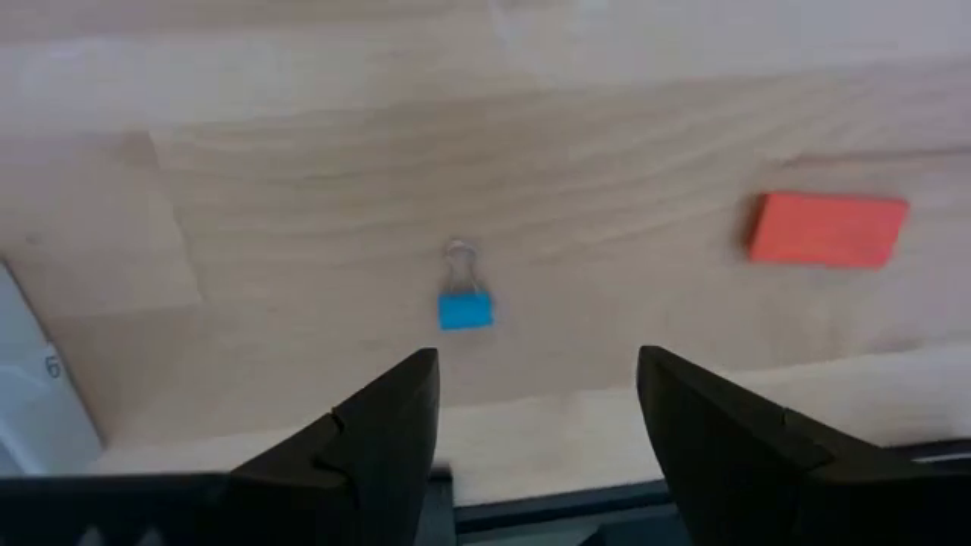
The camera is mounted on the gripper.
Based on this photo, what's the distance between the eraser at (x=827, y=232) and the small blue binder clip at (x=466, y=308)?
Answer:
Looks like 10.6 centimeters.
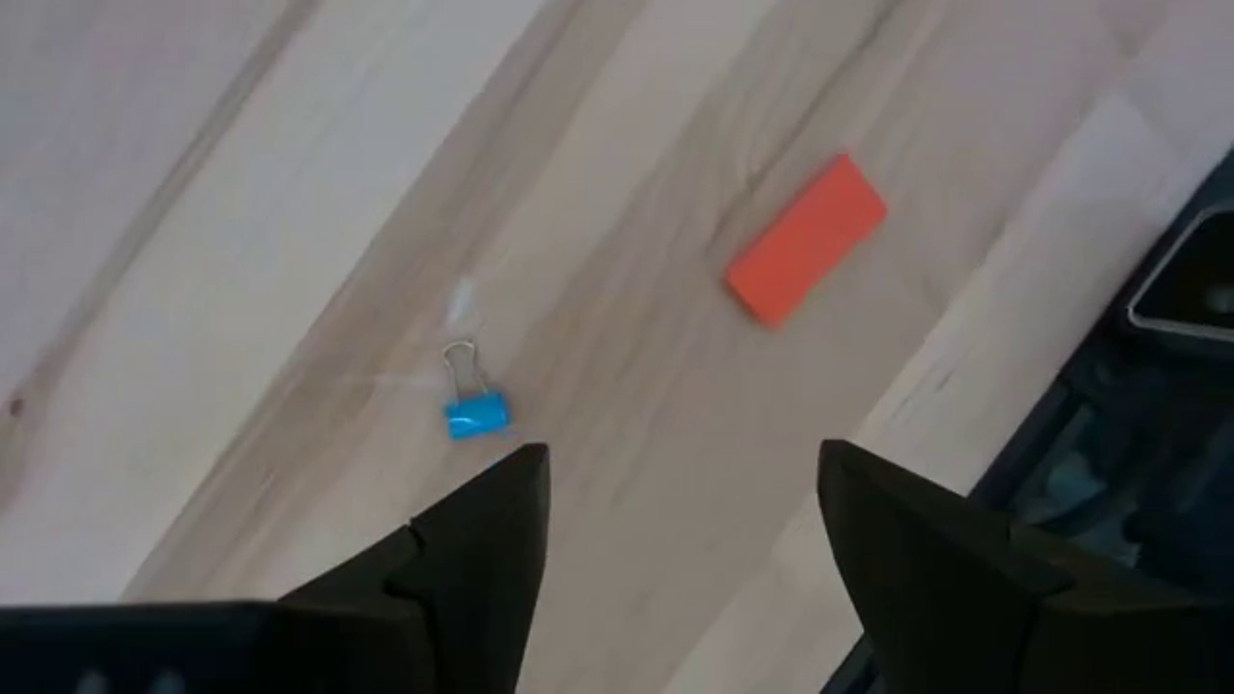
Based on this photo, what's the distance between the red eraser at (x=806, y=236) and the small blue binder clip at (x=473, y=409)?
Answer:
Looks like 9.9 centimeters.
